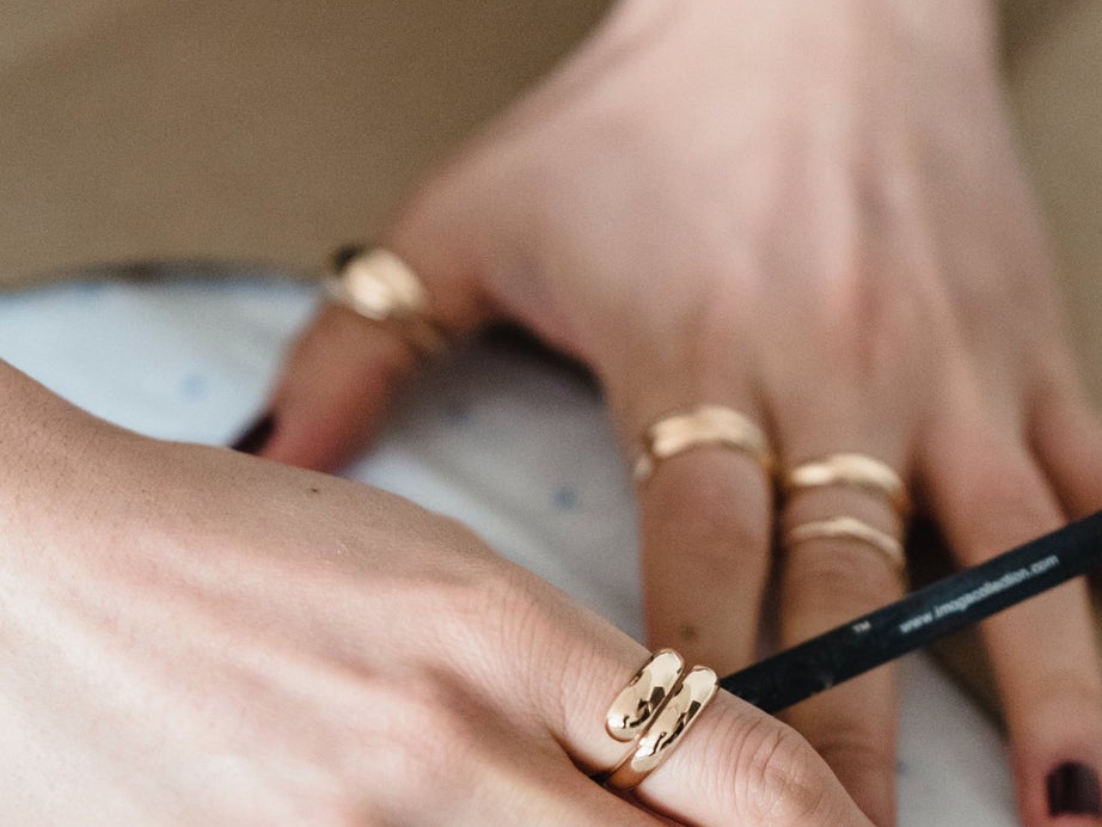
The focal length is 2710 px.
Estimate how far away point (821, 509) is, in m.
0.390
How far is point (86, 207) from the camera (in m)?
0.433
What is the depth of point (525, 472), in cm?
41.2
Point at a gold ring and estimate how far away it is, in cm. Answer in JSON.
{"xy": [703, 434], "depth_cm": 39.2}
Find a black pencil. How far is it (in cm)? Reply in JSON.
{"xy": [888, 631], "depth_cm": 35.6}
